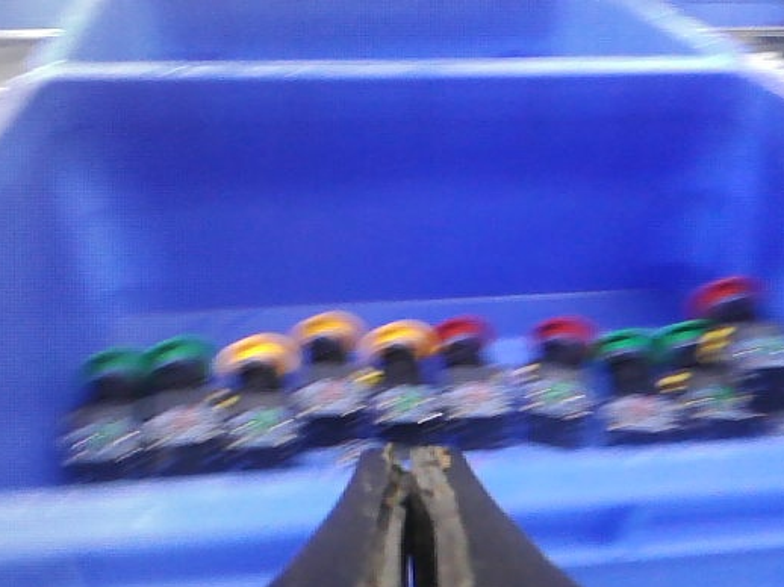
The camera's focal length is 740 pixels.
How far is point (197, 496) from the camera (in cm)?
16.5
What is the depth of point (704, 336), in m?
0.428
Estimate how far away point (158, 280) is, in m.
0.473
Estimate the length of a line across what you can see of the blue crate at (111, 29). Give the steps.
Real span ≈ 42.6 cm
Opposite edges: (67, 31), (692, 31)
Apparent span = 692 - 67 = 625 px
